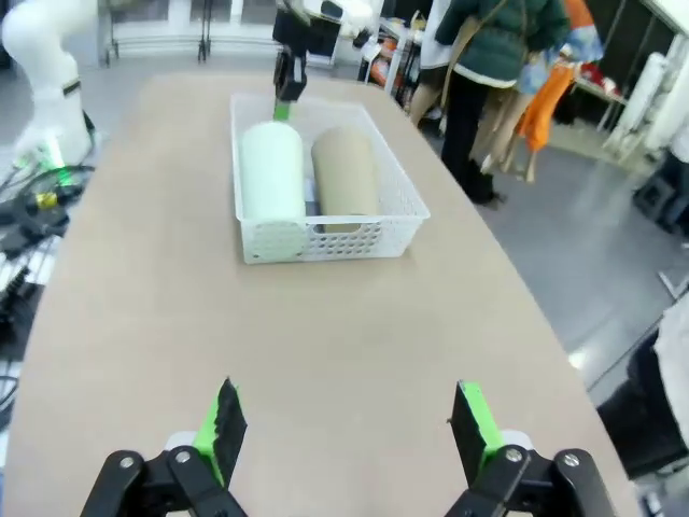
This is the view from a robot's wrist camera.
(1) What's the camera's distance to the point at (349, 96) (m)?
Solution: 0.84 meters
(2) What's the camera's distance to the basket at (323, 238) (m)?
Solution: 0.42 meters
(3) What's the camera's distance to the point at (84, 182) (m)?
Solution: 0.65 meters
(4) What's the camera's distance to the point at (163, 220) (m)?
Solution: 0.44 meters
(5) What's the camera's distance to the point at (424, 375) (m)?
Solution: 0.37 meters
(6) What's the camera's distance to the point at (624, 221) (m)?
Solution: 2.83 meters
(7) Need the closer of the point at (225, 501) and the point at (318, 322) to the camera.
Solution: the point at (225, 501)
